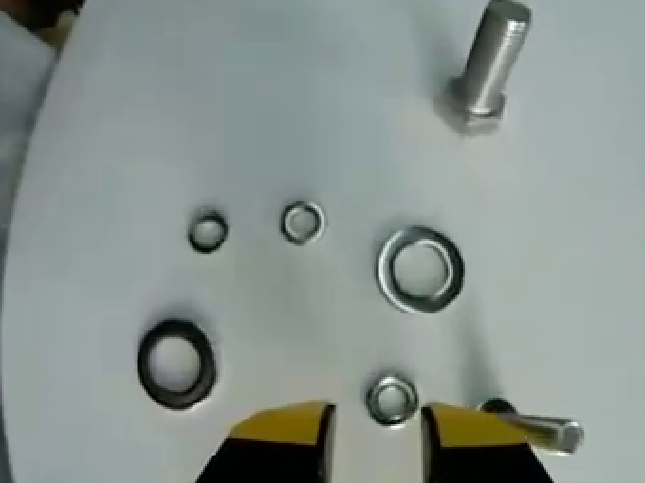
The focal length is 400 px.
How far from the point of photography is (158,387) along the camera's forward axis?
0.467ft

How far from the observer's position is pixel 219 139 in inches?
7.23

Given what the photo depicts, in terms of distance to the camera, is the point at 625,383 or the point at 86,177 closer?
the point at 625,383

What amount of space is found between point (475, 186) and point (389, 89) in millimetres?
66

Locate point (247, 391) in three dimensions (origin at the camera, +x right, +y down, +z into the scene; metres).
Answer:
(-0.029, 0.056, 0.142)

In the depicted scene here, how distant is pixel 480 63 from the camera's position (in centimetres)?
14.4

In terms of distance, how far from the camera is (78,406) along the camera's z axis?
0.142m

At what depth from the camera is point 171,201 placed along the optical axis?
17.3 cm

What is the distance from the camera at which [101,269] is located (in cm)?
16.4

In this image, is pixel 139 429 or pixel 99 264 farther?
pixel 99 264

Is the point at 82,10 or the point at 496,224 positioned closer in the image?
the point at 496,224

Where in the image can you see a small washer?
(393, 398)

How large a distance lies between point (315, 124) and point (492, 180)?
85 millimetres

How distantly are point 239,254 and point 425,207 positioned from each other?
0.079 m

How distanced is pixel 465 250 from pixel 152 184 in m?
0.143

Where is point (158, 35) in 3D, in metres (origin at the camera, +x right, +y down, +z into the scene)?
(-0.108, -0.131, 0.219)

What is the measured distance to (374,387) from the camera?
13.9cm

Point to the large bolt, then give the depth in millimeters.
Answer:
(484, 63), 143 millimeters

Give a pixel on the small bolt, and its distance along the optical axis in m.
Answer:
[539, 430], 0.085 m

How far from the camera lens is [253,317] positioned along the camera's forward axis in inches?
5.99
